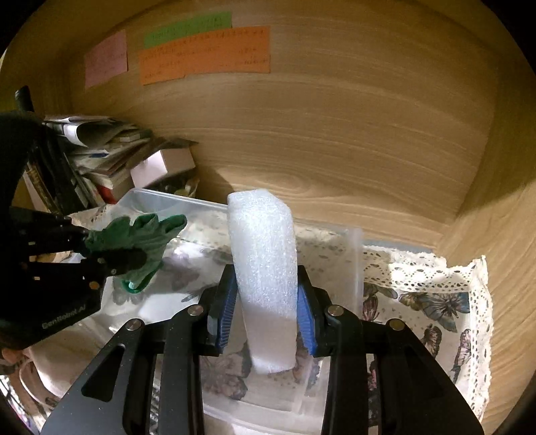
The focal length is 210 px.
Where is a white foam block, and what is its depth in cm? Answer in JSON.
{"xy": [261, 228], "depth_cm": 9.3}
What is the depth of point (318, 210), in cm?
31.9
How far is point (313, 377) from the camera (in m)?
0.142
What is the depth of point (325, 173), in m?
0.274
